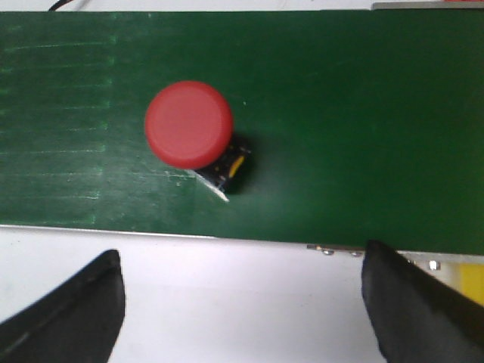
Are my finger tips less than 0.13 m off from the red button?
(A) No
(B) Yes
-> (B)
